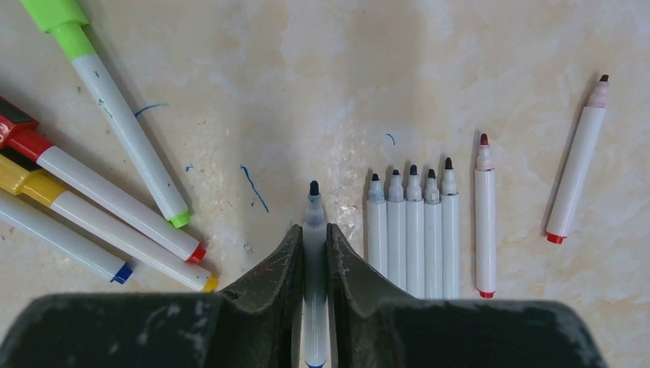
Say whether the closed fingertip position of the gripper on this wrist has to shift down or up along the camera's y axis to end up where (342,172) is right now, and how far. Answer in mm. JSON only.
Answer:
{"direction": "up", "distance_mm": 27}

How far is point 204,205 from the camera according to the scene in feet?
0.48

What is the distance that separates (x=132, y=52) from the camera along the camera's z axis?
12.7 centimetres

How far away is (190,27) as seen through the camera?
12.8cm

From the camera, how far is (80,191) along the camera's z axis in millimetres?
129

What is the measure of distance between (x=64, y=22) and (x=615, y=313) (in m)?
0.32

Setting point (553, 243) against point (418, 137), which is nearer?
point (418, 137)

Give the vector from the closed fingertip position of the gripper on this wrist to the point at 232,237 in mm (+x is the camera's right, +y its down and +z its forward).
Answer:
(-39, 3, 3)

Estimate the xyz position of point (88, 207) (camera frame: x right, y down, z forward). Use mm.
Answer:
(-95, 8, 132)

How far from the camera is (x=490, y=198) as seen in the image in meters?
0.17

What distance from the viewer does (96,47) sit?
0.12 metres

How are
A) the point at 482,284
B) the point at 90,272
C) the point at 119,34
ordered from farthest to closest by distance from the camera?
the point at 482,284, the point at 90,272, the point at 119,34

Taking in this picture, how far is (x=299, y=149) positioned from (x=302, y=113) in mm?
15

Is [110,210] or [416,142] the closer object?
[110,210]

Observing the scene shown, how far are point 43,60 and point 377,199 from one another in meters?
0.14

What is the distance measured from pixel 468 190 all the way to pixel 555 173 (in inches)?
1.97

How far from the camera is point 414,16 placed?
0.14m

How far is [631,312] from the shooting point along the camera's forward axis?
20.7cm

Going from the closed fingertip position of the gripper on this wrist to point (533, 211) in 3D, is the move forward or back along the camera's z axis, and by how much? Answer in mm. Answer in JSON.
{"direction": "forward", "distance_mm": 27}

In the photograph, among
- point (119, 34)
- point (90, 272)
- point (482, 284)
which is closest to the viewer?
point (119, 34)

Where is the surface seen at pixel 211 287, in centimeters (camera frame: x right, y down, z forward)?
(-5.1, 4.6, 15.0)

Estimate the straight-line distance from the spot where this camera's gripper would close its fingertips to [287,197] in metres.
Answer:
0.02

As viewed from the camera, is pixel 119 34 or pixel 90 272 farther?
pixel 90 272

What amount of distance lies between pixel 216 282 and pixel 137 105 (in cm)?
8.3

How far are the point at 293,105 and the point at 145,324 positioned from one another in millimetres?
120

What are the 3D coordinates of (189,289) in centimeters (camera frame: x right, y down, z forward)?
(-6.4, 4.9, 15.5)

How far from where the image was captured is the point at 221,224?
0.15 meters
